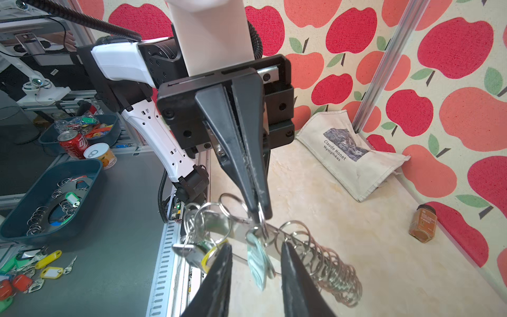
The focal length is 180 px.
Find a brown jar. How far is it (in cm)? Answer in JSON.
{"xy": [423, 226], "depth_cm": 50.9}
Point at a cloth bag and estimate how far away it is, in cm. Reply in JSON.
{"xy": [360, 166], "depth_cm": 61.9}
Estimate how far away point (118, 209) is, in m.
0.555
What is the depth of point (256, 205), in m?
0.088
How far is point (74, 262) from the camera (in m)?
0.454
